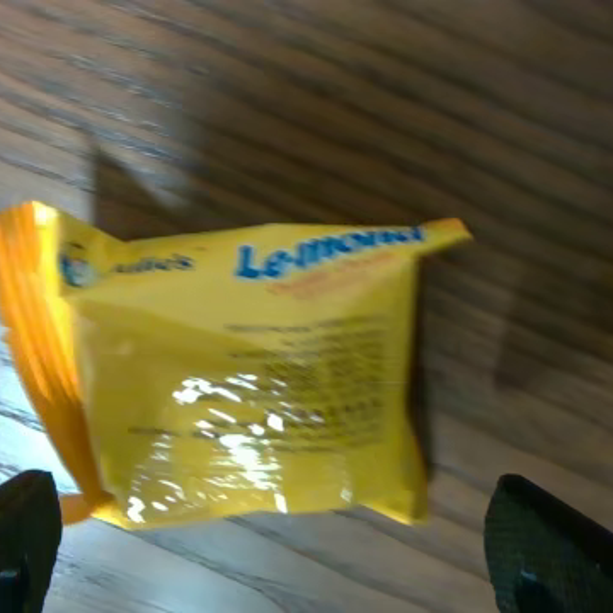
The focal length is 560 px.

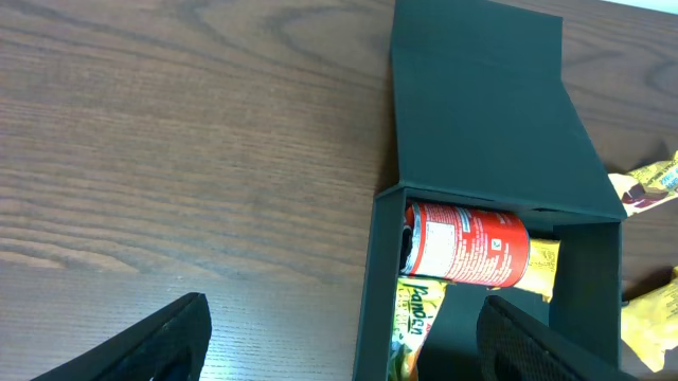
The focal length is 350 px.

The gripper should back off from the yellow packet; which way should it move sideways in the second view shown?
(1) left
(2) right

1

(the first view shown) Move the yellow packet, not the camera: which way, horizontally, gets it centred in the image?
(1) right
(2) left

1

